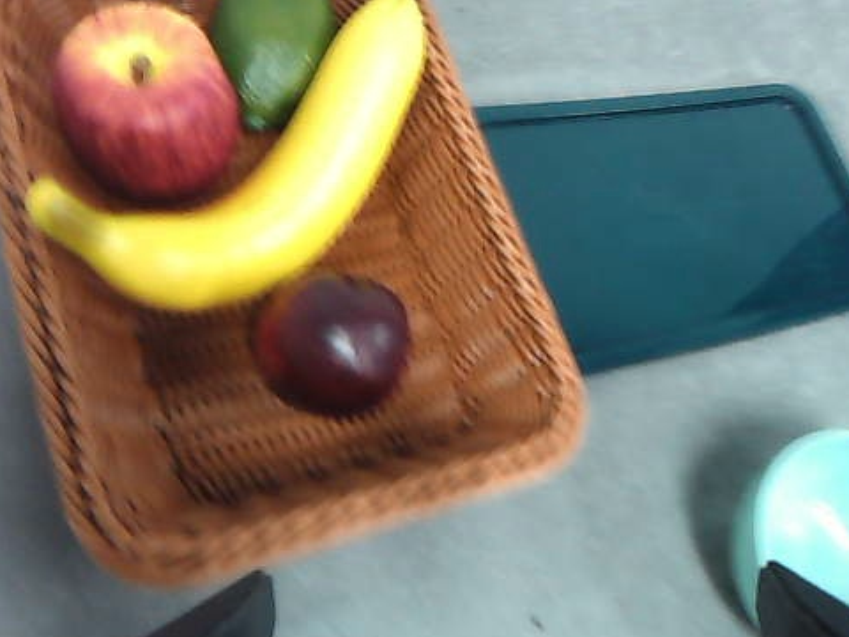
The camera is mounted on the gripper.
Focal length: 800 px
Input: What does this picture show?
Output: A brown woven basket holding a banana, a red apple, a green fruit and a dark purple fruit sits on a grey surface, with a dark teal tray and part of a light turquoise round container beside it.
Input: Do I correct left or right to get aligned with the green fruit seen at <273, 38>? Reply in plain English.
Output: That's left.
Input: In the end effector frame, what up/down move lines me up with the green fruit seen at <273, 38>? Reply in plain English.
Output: Move 94 mm up.
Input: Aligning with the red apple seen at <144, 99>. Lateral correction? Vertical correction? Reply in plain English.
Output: 145 mm to the left and 69 mm up to line up with the red apple seen at <144, 99>.
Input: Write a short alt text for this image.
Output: Fruit in a brown woven basket
